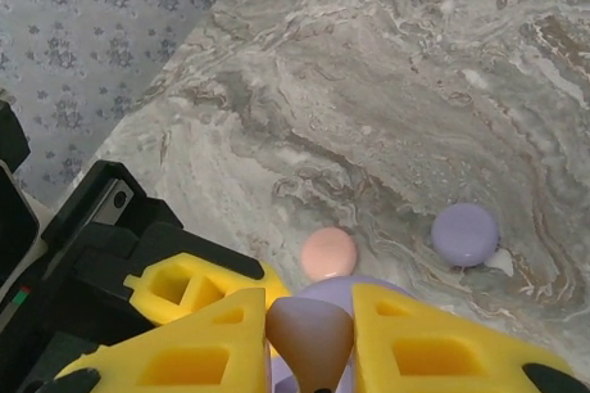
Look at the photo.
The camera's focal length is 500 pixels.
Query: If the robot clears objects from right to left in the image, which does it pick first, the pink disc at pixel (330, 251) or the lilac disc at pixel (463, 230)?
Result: The lilac disc.
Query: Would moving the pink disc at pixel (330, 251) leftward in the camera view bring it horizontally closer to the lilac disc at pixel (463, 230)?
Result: No.
